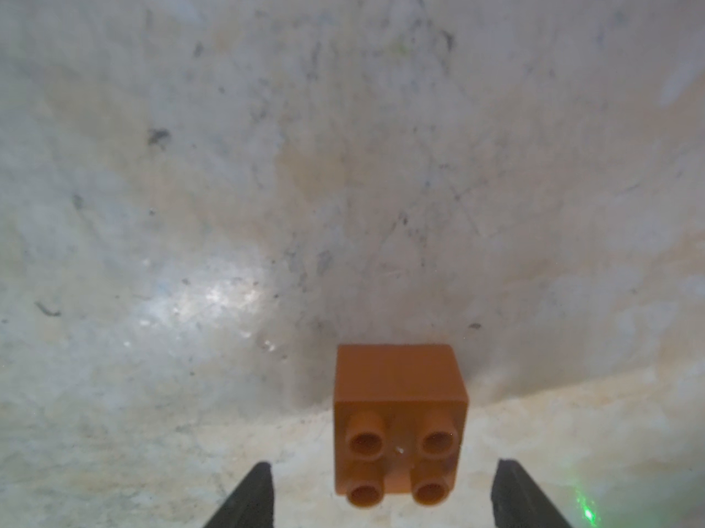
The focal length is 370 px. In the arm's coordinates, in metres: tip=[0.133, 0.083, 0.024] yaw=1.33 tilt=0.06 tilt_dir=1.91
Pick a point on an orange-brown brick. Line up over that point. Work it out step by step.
Orange-brown brick: pixel (400, 423)
Going straight down, the gripper lands at: (392, 469)
Error right in the image ≈ 0.001 m
Error up in the image ≈ 0.017 m
Image right, in the arm's axes = (cos(yaw), sin(yaw)) = (cos(1.33), sin(1.33)) = (0.238, 0.971)
Image up, in the arm's axes = (-sin(yaw), cos(yaw)) = (-0.971, 0.238)
Move = error right · image right + error up · image up = 0.001 · (0.238, 0.971) + 0.017 · (-0.971, 0.238) = (-0.016, 0.005) m
New position = tip + move = (0.133, 0.083) + (-0.016, 0.005) = (0.117, 0.088) m
Distance to move = √((-0.016)² + 0.005²) = 0.017 m
Lined up to begin with (within 0.02 m)? 0.017 < 0.02, so yes
